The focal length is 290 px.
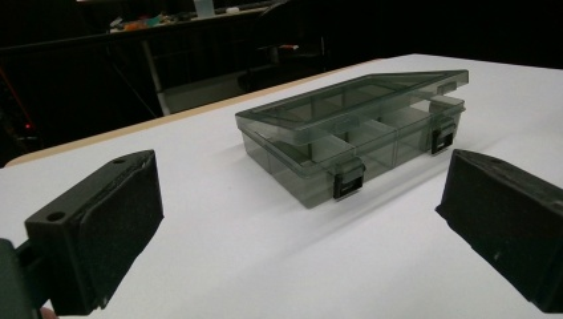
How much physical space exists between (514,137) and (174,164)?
0.367 meters

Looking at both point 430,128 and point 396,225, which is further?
point 430,128

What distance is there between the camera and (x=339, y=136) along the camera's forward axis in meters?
0.307

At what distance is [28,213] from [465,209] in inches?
13.85

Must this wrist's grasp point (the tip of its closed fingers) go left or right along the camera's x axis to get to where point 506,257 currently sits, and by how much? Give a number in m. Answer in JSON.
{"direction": "right", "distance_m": 0.046}

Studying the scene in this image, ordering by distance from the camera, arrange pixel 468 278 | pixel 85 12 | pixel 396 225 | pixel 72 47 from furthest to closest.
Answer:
pixel 85 12
pixel 72 47
pixel 396 225
pixel 468 278

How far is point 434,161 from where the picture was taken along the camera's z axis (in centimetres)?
27.6

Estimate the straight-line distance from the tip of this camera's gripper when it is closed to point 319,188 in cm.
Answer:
12.1

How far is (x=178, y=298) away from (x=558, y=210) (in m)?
0.184

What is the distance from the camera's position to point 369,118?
0.227 meters

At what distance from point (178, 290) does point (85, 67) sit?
175.0 centimetres

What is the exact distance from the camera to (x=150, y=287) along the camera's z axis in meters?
0.186

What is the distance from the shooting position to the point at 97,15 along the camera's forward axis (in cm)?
147.3

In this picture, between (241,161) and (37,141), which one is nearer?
(241,161)

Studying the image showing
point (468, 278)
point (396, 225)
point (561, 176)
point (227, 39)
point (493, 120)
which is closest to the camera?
point (468, 278)

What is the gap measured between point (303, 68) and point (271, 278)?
4.852 feet

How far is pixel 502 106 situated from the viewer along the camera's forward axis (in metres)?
0.365

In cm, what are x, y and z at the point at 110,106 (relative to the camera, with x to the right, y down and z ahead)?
(-96.5, -29.8, 162.0)

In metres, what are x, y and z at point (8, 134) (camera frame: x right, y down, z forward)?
(-1.286, -0.117, 1.349)

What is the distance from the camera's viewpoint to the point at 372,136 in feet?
0.904

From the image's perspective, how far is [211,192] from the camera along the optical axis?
0.889 ft

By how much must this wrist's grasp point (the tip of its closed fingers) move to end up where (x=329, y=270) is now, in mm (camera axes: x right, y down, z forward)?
(21, 69, 72)

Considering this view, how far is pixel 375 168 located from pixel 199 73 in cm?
189.7

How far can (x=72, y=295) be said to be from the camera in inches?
2.39

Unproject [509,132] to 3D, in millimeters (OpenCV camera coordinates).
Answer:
(246, -30, 308)

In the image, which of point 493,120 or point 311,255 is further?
point 493,120

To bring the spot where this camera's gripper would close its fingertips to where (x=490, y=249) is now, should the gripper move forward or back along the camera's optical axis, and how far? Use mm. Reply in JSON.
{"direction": "back", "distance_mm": 36}
